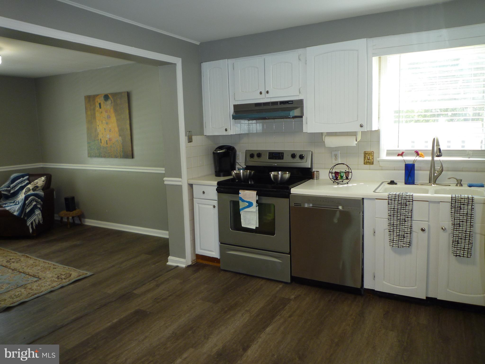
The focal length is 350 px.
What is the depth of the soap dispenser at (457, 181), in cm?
294.8
